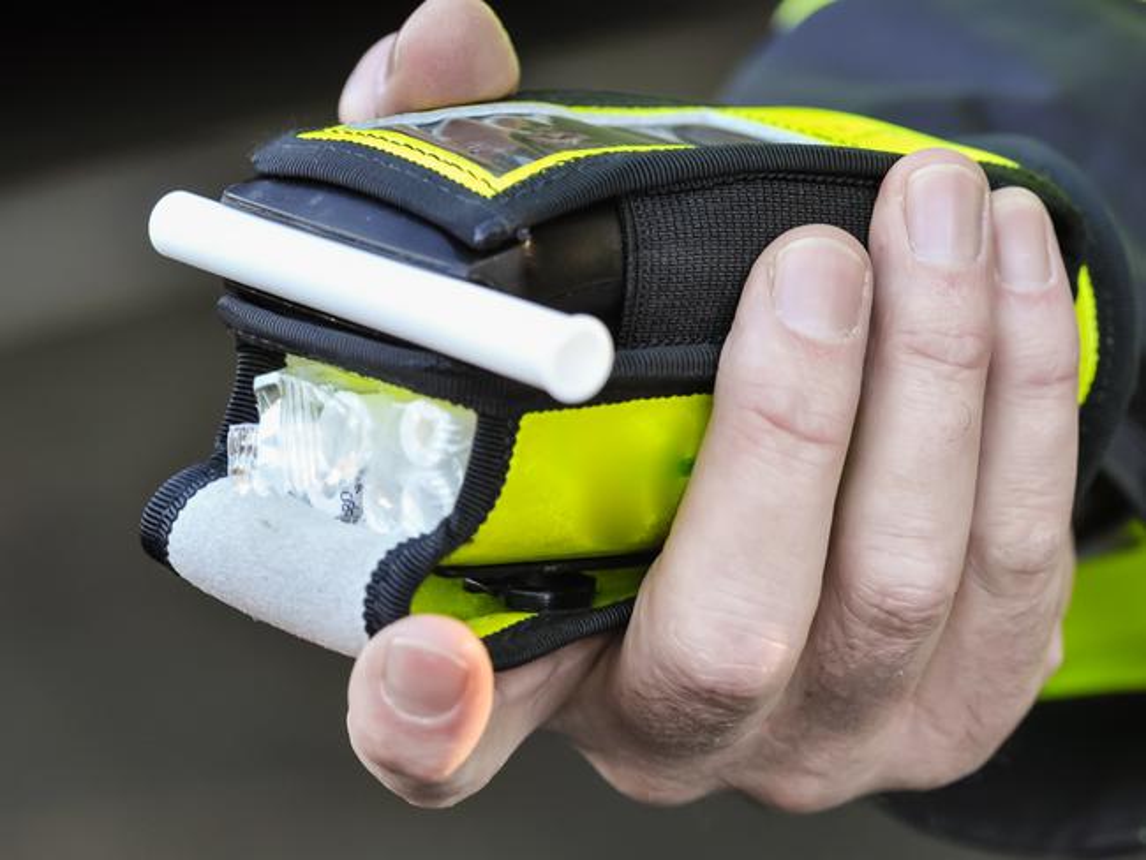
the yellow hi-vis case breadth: 7.5 centimetres
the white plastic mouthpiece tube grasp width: 0.9 centimetres
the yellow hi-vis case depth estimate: 37.8 centimetres
